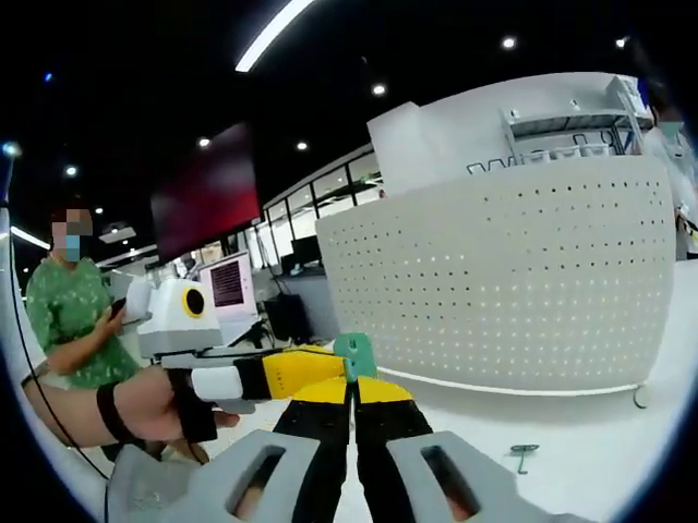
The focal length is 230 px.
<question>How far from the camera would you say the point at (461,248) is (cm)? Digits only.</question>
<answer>31.6</answer>
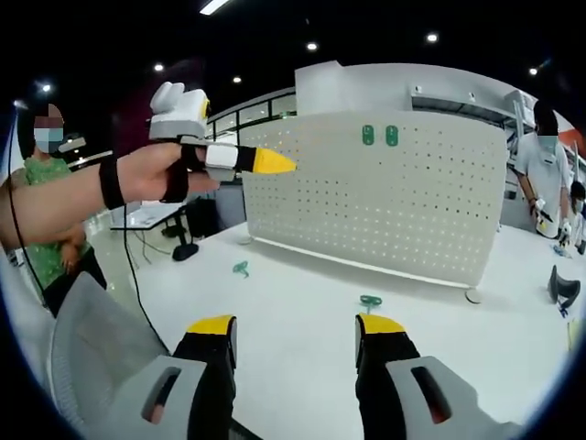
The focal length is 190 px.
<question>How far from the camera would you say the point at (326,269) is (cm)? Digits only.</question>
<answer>46.5</answer>
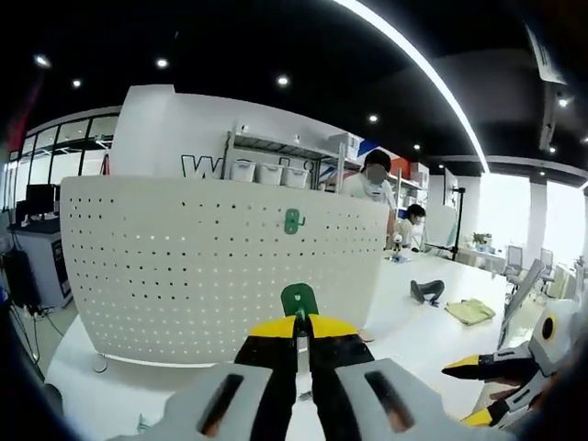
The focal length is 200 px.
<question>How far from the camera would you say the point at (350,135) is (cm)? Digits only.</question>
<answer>269.4</answer>
